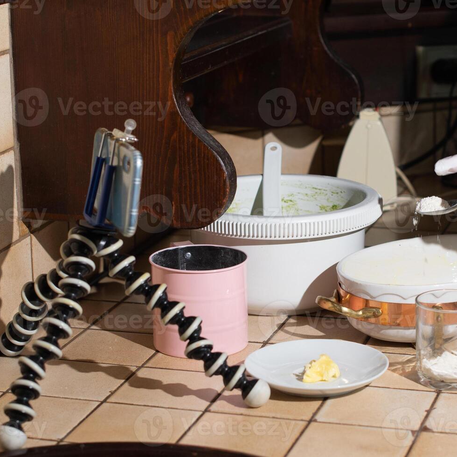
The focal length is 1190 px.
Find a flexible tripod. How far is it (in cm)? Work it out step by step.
Location: (70, 308)
Edges: (8, 324), (265, 382)
Size in the image = √((265 - 8)² + (382 - 324)²) = 263 px
Actual size ≈ 25.4 cm
Depth = focal length · actual size / size in the image = 1190 · 25.4 / 263 = 114.9 cm
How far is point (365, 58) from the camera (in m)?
1.99
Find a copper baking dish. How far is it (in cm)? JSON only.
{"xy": [409, 309], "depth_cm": 128.7}
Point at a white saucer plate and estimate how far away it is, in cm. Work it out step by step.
Location: (304, 351)
Edges: (245, 366), (388, 366)
Size in the image = 388 - 245 = 143 px
Actual size ≈ 15.1 cm
Depth = focal length · actual size / size in the image = 1190 · 15.1 / 143 = 125.7 cm
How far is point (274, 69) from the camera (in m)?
1.82
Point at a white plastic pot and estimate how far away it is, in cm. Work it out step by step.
Location: (294, 238)
Edges: (248, 264), (377, 194)
Size in the image = √((377 - 248)² + (264 - 194)²) = 147 px
Actual size ≈ 17.1 cm
Depth = focal length · actual size / size in the image = 1190 · 17.1 / 147 = 138.4 cm
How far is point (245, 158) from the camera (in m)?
1.91
